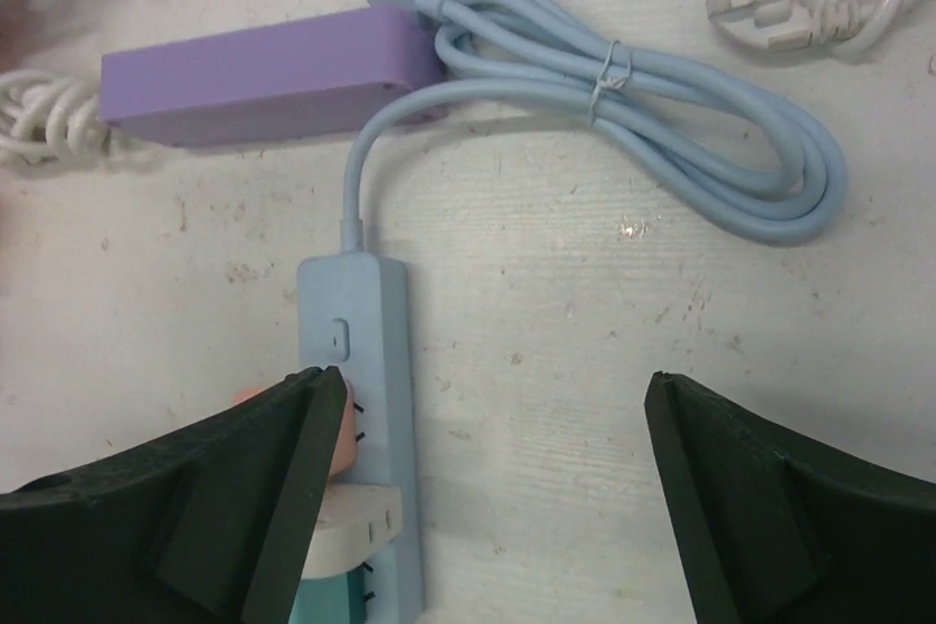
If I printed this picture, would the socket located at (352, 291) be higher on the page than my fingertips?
Yes.
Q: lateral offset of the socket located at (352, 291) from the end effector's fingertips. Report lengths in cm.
Left 6.3 cm.
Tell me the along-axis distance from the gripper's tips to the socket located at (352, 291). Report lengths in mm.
~83 mm.
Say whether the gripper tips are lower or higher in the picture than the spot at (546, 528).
Higher.
